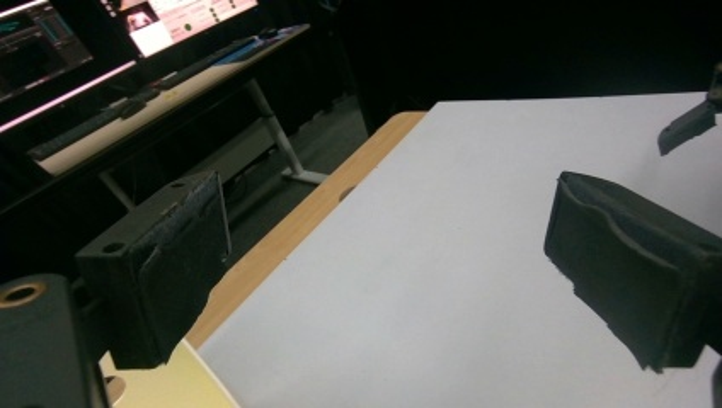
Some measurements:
Prompt: Checking: how far is point 527,116 from my camera right now? A rough figure will do.
Response: around 52 centimetres

Prompt: What distance is point 584,162 from the camera at? A rough figure will do.
Response: around 41 centimetres

Prompt: Which one's further back, point 651,164 or point 515,104?
Response: point 515,104

Prompt: Distance of point 297,226 relative to point 515,104? A rough figure will do.
Response: around 38 centimetres

Prompt: Does point 84,150 appear closer to the camera than point 297,226 in this picture? Answer yes or no.
Response: no

Prompt: What's the camera's distance to point 53,48? A rough figure will do.
Response: around 124 centimetres

